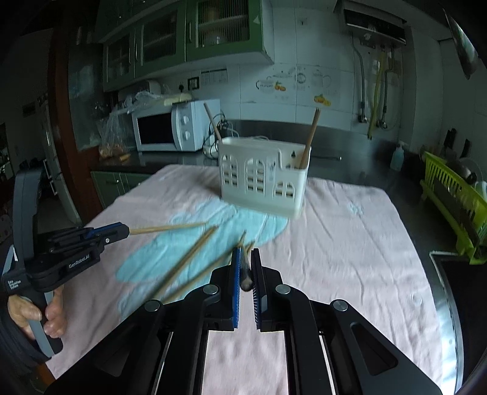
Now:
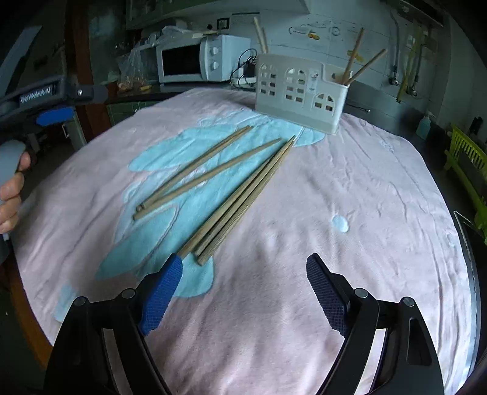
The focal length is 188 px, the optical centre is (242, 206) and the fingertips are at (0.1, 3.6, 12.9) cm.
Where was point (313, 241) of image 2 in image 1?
[263, 345]
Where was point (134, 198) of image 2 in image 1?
[126, 309]
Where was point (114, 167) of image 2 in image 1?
[104, 275]
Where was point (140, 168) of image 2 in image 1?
[126, 279]
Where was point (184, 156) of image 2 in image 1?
[160, 268]
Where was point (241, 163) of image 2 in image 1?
[207, 276]
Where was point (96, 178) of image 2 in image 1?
[91, 285]
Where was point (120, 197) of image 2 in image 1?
[115, 308]
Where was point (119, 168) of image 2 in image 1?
[108, 277]
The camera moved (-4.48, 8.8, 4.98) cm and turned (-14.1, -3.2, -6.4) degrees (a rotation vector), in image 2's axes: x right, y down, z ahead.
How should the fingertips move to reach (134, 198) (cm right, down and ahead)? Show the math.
Same point in image 1: (126, 309)
Lens distortion: too large to triangulate
Depth ≈ 19.3 cm
Right of the camera ≈ -12.6 cm
Down from the camera ≈ -1.0 cm
Offset = (right, down, depth) - fingertips = (-12.6, -1.0, 19.3) - (0.1, 3.6, 12.9) = (-12.7, -4.6, 6.4) cm
Between the fingers? no
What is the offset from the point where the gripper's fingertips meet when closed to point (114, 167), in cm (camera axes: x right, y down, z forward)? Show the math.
Same point in image 1: (104, 275)
Lens distortion: too large to triangulate
Depth ≈ 23.4 cm
Right of the camera ≈ -19.6 cm
Down from the camera ≈ -6.0 cm
Offset = (right, down, depth) - fingertips = (-19.6, -6.0, 23.4) - (0.1, 3.6, 12.9) = (-19.7, -9.6, 10.5) cm
Between the fingers? no
